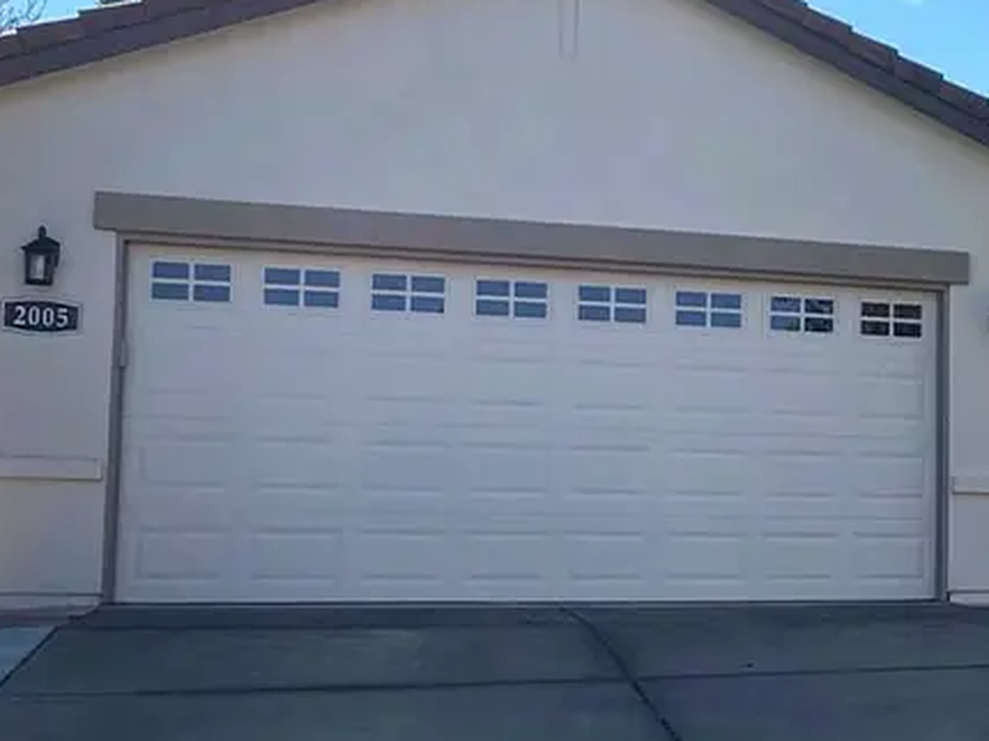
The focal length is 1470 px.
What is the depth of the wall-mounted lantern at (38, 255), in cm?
933.6
